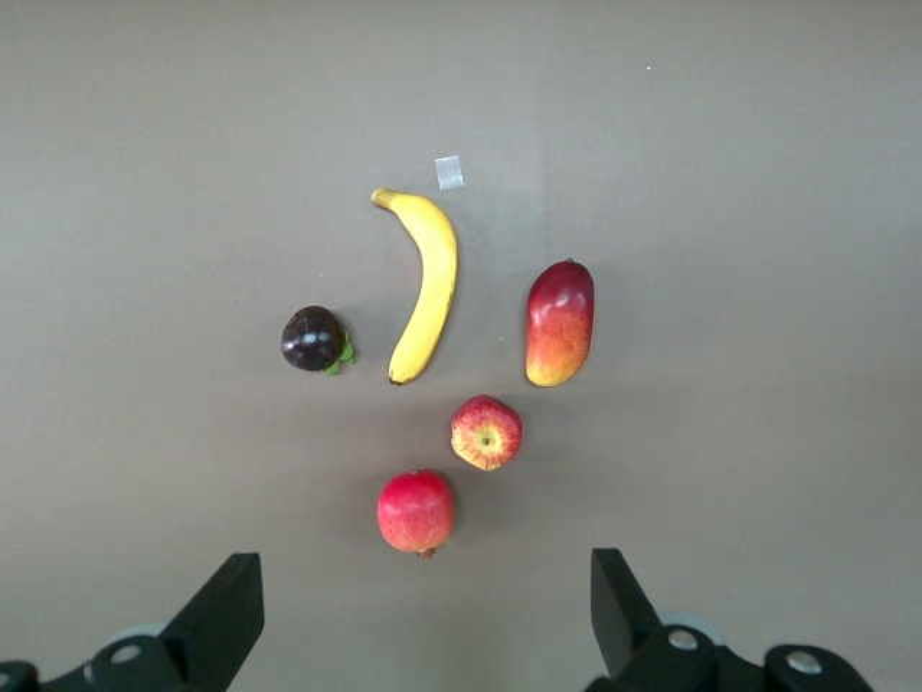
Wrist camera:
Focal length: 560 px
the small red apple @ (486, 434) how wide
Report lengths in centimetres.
6.7

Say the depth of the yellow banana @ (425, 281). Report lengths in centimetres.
53.4

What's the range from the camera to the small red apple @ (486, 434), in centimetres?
52.3

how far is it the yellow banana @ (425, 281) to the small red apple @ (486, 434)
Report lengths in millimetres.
155

